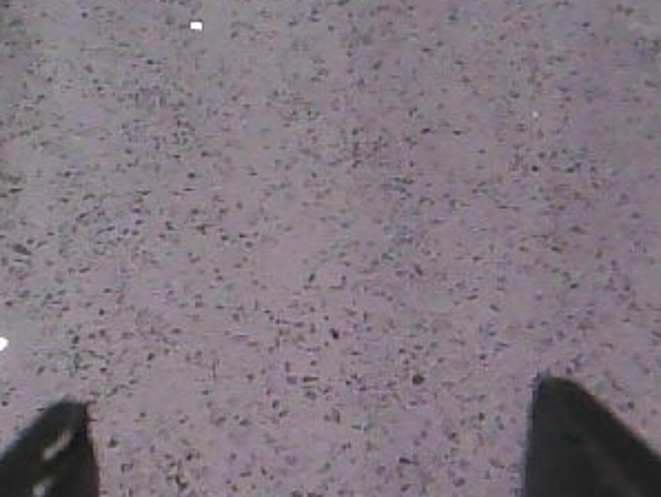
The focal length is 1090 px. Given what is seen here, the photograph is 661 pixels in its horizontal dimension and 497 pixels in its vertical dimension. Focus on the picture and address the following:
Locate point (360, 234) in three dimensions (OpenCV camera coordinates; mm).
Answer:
(9, -4, 330)

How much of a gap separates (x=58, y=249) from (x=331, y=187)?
8.5 centimetres

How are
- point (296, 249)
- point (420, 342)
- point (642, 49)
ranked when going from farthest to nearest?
1. point (642, 49)
2. point (296, 249)
3. point (420, 342)

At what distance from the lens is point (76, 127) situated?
0.359m

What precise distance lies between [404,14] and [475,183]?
8.4cm

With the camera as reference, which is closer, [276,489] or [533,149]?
[276,489]

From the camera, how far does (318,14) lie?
0.394 m

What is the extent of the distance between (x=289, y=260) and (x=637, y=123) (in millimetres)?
125

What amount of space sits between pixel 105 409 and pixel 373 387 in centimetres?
7.2

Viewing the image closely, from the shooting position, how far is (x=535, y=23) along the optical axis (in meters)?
0.389

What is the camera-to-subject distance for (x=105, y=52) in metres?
0.382

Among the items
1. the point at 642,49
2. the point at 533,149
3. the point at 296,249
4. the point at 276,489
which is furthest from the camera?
the point at 642,49

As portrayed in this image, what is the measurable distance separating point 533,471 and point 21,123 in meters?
0.284

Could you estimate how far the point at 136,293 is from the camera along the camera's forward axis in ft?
1.039

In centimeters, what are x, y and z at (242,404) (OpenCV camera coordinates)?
(-2.3, 4.1, 29.4)

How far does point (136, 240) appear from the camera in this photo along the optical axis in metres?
0.329

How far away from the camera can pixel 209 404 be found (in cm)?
29.4

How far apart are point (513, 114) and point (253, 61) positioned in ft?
0.301

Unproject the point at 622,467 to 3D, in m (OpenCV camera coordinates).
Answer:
(0.025, 0.018, 0.095)

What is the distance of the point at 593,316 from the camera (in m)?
0.310

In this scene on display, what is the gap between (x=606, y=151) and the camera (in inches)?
13.75

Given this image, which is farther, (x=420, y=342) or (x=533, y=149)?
(x=533, y=149)

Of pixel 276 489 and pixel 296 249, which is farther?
pixel 296 249
